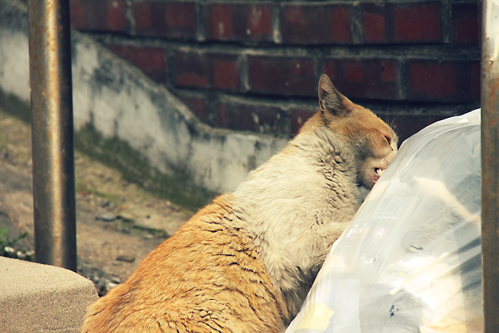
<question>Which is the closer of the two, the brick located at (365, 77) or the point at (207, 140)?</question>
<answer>The brick located at (365, 77)</answer>
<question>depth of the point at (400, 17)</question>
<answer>Approx. 1.96 m</answer>
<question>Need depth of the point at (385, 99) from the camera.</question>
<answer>Approx. 2.04 m</answer>
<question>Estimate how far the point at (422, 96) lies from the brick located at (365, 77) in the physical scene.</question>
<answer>Approx. 0.16 m</answer>
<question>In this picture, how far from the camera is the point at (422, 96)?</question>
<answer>Approx. 1.97 m</answer>
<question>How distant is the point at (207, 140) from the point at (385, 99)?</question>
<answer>Approx. 0.60 m</answer>
